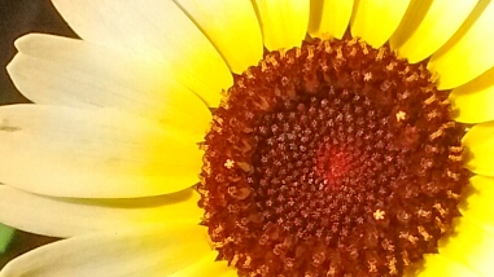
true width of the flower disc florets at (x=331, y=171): 21 millimeters.
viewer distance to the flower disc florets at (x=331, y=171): 126 millimeters.
